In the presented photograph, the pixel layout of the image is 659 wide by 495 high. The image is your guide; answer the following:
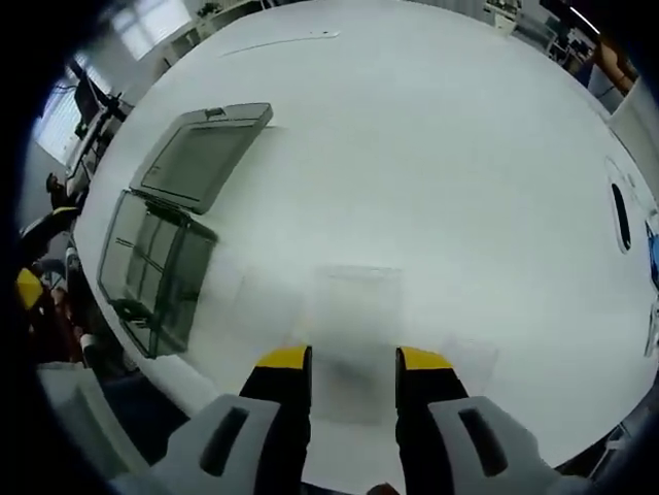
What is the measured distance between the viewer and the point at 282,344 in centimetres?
13.7

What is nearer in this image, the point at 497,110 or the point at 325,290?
the point at 325,290

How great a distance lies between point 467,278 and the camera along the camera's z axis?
0.136 m

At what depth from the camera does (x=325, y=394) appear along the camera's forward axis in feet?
0.412

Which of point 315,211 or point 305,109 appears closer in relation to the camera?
point 315,211

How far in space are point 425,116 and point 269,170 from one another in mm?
159

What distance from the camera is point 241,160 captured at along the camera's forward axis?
180mm

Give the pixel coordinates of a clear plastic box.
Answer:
(153, 269)

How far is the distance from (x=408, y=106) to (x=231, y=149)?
176mm

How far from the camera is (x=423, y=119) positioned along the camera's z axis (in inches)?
6.83

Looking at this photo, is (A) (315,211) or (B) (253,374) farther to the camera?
(A) (315,211)

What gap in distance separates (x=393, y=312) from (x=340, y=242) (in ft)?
0.197

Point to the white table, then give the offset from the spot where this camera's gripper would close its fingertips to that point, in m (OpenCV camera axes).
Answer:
(432, 155), offset (0.063, -0.137, 0.034)

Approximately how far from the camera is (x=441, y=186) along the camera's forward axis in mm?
154

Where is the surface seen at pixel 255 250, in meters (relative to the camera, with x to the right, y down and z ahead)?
(-0.069, 0.000, 0.155)

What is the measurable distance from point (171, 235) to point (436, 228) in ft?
0.801

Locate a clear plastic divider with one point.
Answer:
(356, 299)

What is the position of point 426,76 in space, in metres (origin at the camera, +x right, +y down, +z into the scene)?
(0.101, -0.218, 0.194)

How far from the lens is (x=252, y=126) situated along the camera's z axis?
0.487 ft

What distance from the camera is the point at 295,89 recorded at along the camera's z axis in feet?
0.663
